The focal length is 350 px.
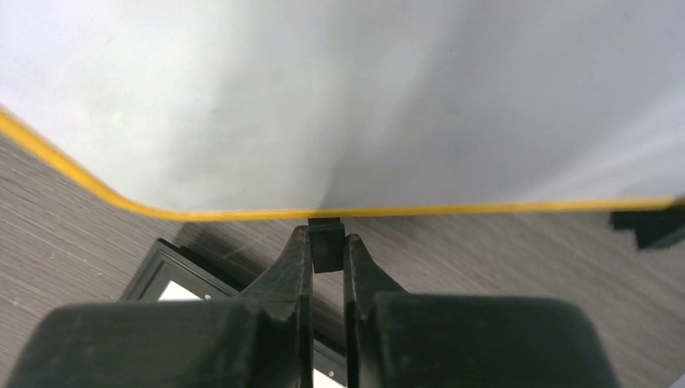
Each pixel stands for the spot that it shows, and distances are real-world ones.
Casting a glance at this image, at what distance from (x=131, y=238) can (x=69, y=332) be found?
17.0 cm

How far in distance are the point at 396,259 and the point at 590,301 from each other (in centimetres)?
10.4

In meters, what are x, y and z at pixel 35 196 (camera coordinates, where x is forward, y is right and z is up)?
(0.175, -0.154, 0.001)

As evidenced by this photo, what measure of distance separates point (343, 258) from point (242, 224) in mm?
70

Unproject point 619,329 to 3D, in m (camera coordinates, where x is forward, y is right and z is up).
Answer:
(0.183, 0.149, -0.069)

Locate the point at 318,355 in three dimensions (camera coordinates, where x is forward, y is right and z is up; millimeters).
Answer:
(171, -10, -77)

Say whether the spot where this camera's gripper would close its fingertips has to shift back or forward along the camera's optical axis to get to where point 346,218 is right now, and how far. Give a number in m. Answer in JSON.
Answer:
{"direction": "forward", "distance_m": 0.023}

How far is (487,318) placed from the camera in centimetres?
3.3

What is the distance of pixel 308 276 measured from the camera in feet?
0.33

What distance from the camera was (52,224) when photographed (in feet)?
0.59

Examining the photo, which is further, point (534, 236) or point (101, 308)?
point (534, 236)

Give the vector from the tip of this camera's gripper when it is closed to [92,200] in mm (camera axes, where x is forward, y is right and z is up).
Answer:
(26, -121, 17)

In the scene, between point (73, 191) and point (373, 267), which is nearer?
point (373, 267)

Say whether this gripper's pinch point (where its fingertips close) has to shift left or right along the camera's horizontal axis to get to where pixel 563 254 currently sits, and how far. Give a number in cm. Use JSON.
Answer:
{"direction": "right", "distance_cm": 11.6}

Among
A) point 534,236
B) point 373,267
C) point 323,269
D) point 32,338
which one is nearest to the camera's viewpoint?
point 32,338

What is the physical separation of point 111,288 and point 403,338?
20.0cm

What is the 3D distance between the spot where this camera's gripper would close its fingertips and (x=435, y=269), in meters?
0.06

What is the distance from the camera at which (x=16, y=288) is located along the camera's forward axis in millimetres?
190

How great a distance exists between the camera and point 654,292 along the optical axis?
17.7cm

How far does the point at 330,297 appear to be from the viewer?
183 mm

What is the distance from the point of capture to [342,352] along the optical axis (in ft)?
0.57

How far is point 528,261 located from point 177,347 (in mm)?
183

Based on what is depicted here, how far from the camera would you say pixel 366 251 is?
119mm

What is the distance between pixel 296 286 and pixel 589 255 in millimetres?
161

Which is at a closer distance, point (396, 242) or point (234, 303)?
point (234, 303)

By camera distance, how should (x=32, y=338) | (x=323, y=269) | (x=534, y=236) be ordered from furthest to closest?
(x=534, y=236) → (x=323, y=269) → (x=32, y=338)

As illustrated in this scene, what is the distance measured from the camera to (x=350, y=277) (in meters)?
0.10
